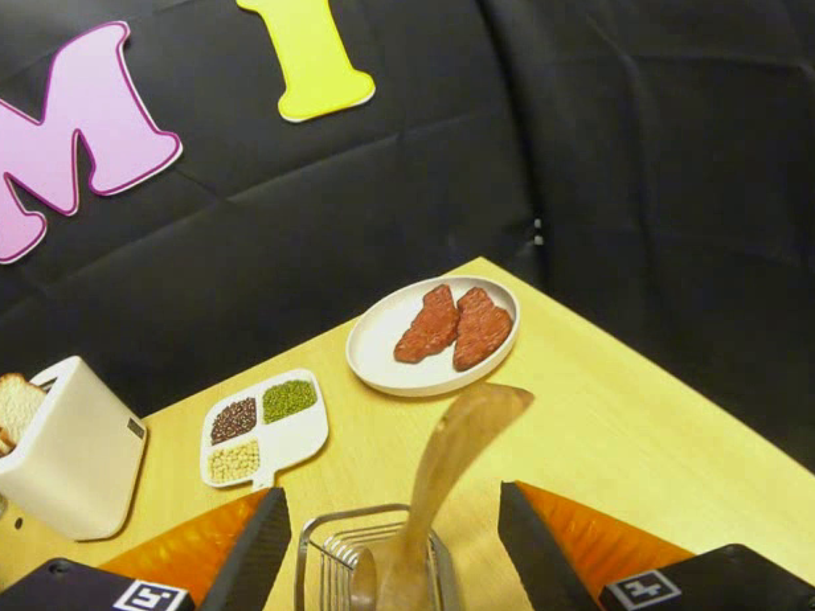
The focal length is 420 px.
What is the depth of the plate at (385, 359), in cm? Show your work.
Real span ≈ 19.5 cm
Edges: (351, 368), (518, 306)
Span in pixels = √((518 - 351)² + (368 - 306)²) = 178 px
Distance from the camera = focal length · real span / span in pixels = 420 · 19.5 / 178 = 46.0 cm
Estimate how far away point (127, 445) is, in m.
0.43
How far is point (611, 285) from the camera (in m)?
0.76
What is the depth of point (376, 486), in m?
0.32
